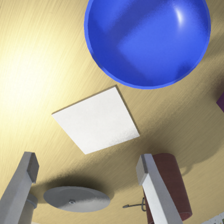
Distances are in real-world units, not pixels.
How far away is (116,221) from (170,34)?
1.756ft

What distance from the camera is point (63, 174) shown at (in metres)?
0.30

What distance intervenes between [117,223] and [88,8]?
0.59 m

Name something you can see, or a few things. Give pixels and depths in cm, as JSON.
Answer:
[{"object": "plate", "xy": [80, 197], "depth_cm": 35.1}, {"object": "bowl", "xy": [147, 39], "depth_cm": 16.0}, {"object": "mug", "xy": [172, 185], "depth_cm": 22.8}, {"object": "tile", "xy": [97, 121], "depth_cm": 22.0}]

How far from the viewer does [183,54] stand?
15.9 centimetres

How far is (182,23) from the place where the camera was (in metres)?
0.15

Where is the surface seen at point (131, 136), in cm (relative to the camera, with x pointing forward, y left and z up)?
(24.0, -2.7, -3.4)

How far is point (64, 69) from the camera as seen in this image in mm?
177

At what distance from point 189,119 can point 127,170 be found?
0.14 m

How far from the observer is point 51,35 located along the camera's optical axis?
0.15m

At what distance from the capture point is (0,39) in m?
0.15

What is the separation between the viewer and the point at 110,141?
0.800ft

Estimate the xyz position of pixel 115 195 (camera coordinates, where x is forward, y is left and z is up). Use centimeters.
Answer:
(36.0, -1.3, -18.3)

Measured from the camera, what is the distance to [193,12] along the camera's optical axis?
0.13 m

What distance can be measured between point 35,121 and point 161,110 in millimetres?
165
